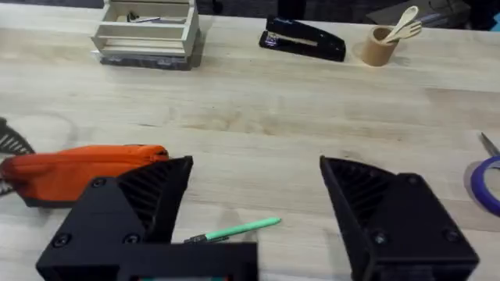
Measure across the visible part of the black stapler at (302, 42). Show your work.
Physical size ≈ 5.8 cm
Opposite edges: (301, 54), (306, 25)
Size in the image = √((306 - 301)² + (54 - 25)²) = 29 px
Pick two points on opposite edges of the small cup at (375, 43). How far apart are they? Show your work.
Physical size ≈ 5.7 cm
Opposite edges: (366, 39), (392, 52)
Size in the image = √((392 - 366)² + (52 - 39)²) = 29 px
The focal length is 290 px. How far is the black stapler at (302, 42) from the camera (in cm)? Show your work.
Distance from the camera = focal length × physical size / size in the image = 290 × 5.8 / 29 = 58.0 cm
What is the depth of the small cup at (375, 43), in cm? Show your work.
Distance from the camera = focal length × physical size / size in the image = 290 × 5.7 / 29 = 57.0 cm
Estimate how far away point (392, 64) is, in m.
0.599
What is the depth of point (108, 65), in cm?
60.7
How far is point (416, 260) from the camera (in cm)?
9.8
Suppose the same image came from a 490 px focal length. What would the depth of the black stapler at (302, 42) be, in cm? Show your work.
Distance from the camera = focal length × physical size / size in the image = 490 × 5.8 / 29 = 98.0 cm
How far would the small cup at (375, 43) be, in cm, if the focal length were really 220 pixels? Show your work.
Distance from the camera = focal length × physical size / size in the image = 220 × 5.7 / 29 = 43.2 cm
